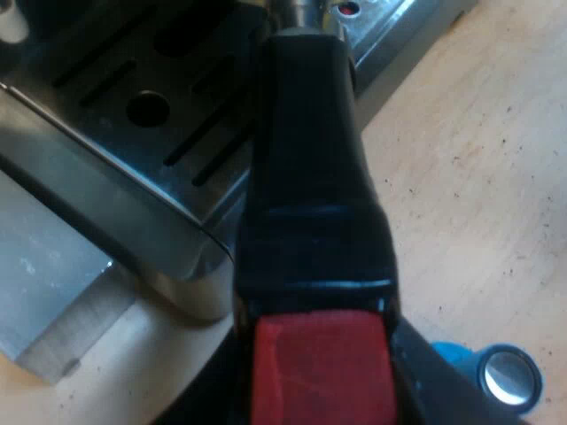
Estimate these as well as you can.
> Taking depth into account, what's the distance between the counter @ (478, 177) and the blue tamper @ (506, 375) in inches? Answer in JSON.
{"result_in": 5.7}
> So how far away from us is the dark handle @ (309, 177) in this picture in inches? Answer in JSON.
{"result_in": 4.0}
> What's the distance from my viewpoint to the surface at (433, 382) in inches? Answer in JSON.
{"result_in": 3.3}
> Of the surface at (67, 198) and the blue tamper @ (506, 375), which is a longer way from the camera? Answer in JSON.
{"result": "surface at (67, 198)"}
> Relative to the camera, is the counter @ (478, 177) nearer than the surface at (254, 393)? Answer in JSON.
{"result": false}
